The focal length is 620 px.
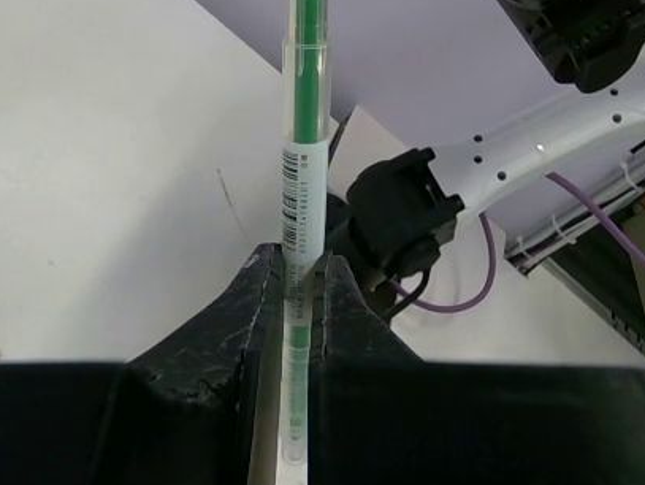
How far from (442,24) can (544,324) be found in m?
0.40

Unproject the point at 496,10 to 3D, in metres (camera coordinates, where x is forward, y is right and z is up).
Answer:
(0.672, 0.194, 0.258)

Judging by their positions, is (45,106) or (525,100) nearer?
(45,106)

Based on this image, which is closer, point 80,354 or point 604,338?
point 80,354

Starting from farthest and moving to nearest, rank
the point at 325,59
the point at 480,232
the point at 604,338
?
the point at 604,338 > the point at 480,232 > the point at 325,59

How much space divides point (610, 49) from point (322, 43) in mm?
220

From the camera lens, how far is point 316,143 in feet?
0.40

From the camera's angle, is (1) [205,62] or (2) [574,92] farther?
(1) [205,62]

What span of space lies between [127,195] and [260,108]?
22.6cm

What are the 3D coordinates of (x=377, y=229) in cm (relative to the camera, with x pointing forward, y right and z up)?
(48.5, 4.3, 1.1)

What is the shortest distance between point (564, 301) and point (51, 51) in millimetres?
717

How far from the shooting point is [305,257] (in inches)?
5.23

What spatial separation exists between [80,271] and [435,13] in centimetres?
48.3

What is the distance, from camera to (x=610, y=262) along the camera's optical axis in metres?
3.35

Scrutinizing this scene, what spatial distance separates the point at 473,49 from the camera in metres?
0.71

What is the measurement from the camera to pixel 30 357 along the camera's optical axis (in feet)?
1.24

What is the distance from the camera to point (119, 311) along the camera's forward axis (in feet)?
1.42

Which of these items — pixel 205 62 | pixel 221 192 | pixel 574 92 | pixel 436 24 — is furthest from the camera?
pixel 436 24

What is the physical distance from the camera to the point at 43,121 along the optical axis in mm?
475

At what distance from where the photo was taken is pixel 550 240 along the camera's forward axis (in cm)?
79.9

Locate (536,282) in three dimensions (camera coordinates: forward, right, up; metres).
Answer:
(0.857, 0.294, -0.055)

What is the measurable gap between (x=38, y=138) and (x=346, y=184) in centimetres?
32.5

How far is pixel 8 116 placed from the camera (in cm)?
45.8
